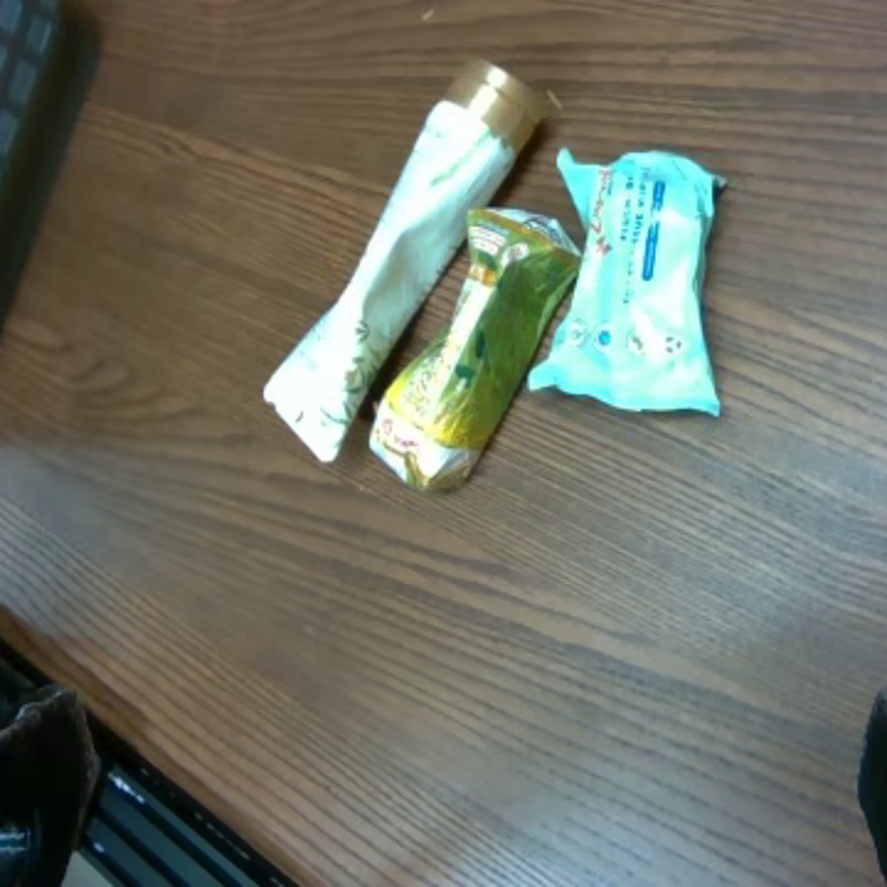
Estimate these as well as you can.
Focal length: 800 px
which way should the gripper go, right or left, to line up with the teal wipes pack?
Answer: right
Pretend the robot grabs the packet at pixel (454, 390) and brings it to the teal wipes pack. Does the gripper carry it left or right in the frame?
Answer: right
